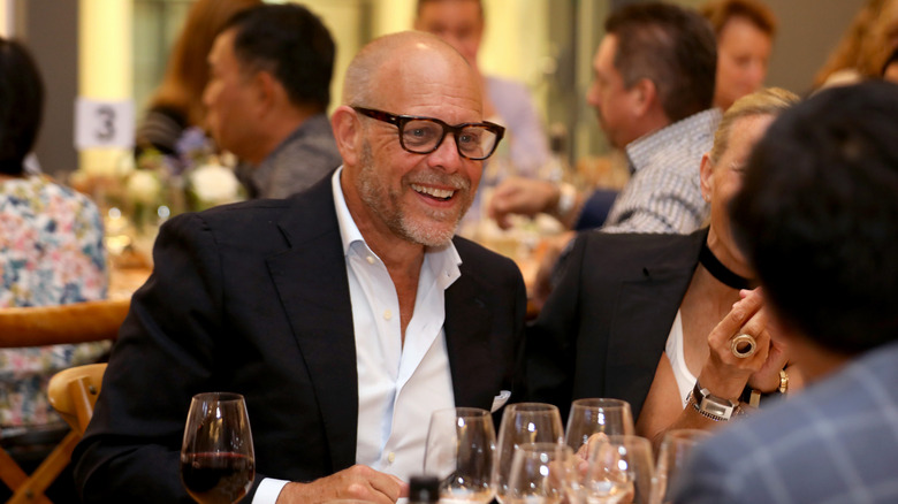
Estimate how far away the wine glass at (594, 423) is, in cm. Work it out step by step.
Endpoints: (565, 428), (634, 428)
Real span ≈ 10.2 cm
Span in the image = 634 - 565 = 69 px
Focal length ≈ 1090 px
Distance from the camera = focal length × real span / span in the image = 1090 × 10.2 / 69 = 161.1 cm
